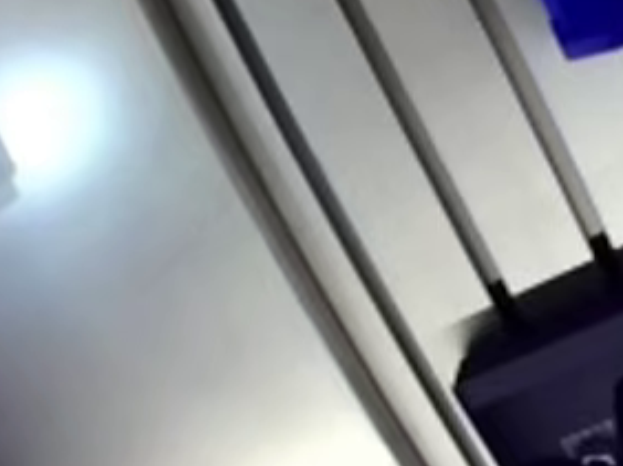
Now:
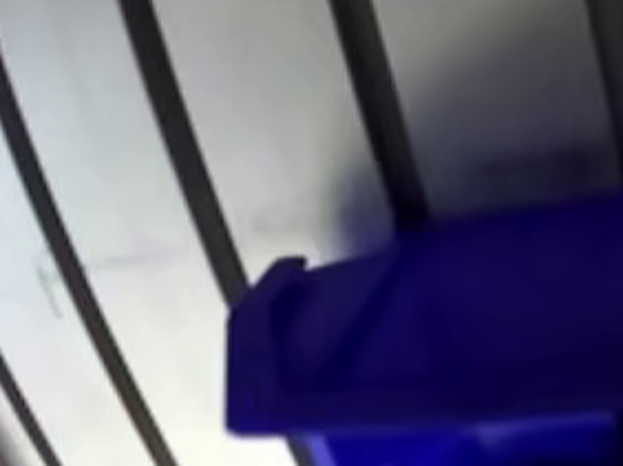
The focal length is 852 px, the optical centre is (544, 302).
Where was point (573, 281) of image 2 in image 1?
out of view
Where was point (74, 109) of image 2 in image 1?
out of view
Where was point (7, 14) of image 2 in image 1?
out of view
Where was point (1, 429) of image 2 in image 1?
[226, 82]
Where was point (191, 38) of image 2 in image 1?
out of view
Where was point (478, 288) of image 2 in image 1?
out of view
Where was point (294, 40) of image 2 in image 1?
out of view
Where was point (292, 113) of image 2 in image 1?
out of view
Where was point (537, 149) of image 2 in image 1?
out of view
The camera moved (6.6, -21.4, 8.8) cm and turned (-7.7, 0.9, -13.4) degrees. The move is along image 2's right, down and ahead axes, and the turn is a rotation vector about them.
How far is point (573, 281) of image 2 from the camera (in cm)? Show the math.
Same point in image 1: out of view, so can't triangulate
Depth by eye ≈ 13.7 cm
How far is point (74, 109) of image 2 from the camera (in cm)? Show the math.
Same point in image 1: out of view, so can't triangulate
Depth by eye ≈ 17.6 cm
